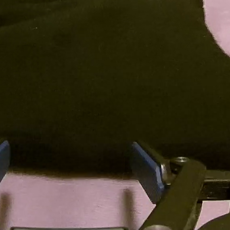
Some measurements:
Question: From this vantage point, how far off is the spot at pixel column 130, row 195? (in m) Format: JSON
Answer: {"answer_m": 0.183}

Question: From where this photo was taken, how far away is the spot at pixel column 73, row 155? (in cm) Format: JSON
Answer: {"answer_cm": 18.3}

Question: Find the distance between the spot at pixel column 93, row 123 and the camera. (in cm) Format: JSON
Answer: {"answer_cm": 18.7}

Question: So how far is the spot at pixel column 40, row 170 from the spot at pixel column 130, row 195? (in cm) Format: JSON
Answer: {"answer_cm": 5.9}

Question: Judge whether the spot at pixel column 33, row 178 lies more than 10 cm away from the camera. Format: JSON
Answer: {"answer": true}

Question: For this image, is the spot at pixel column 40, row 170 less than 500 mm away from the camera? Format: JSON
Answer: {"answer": true}

